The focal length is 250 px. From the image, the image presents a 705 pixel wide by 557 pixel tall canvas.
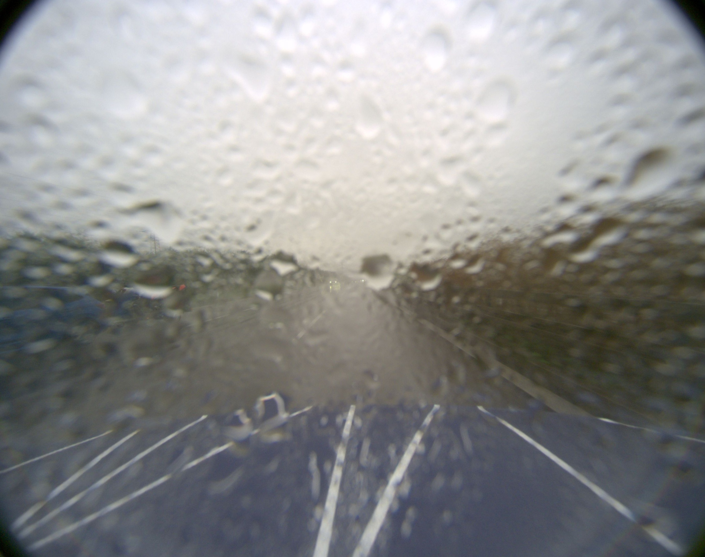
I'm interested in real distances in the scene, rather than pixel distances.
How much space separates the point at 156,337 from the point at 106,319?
130 centimetres

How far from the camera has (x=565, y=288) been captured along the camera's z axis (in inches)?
185

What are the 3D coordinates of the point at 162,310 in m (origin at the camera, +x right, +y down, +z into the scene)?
(-7.00, 1.08, 9.03)

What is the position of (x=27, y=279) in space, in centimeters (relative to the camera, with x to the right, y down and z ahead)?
(-1847, -10, 1399)

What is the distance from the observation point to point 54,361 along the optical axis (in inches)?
213

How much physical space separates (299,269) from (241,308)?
66077 millimetres

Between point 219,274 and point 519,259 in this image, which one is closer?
point 519,259

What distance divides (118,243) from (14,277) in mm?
10141

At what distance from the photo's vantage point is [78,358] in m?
5.68

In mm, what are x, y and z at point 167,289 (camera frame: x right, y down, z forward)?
(-6818, 288, 9082)

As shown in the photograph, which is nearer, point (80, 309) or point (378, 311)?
point (80, 309)

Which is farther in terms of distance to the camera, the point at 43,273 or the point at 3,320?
the point at 43,273

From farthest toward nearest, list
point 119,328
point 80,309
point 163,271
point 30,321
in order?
point 163,271, point 119,328, point 80,309, point 30,321

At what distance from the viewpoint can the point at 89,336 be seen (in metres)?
6.28

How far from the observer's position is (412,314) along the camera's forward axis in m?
10.4

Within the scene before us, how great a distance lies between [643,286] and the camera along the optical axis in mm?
3462

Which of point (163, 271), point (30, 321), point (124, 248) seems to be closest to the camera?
point (30, 321)

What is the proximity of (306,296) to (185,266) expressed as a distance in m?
16.1

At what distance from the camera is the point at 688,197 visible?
112 inches

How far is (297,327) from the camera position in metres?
8.79

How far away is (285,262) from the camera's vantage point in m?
62.0

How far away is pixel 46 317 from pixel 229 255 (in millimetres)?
34001

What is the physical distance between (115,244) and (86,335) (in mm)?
22488
